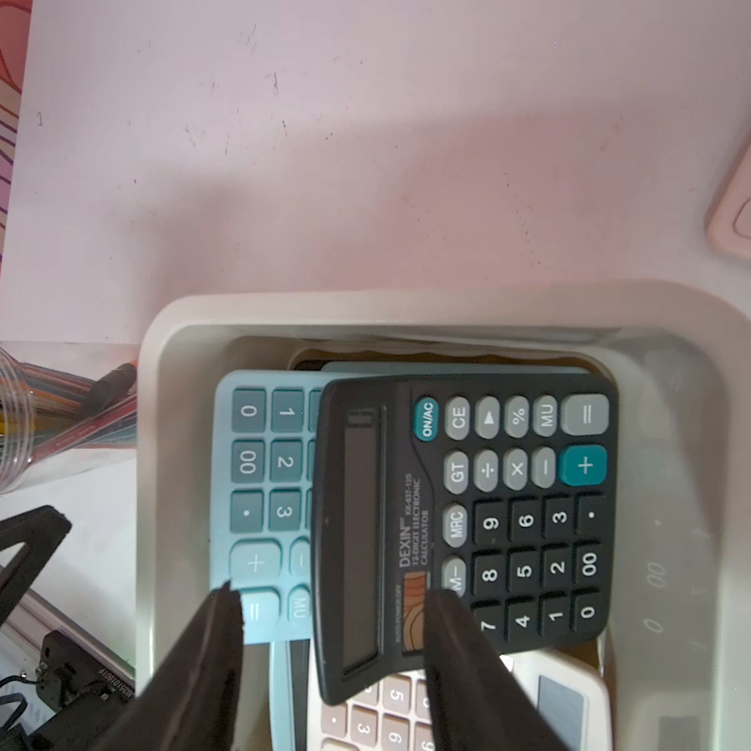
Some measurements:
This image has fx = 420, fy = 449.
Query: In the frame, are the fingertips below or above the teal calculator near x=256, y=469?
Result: Below.
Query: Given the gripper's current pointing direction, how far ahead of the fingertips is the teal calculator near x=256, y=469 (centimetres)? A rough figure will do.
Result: ~8 cm.
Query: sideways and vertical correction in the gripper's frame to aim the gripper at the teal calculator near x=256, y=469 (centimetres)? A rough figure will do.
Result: Left by 4 cm, down by 2 cm.
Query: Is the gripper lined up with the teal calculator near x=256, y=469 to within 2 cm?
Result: No.
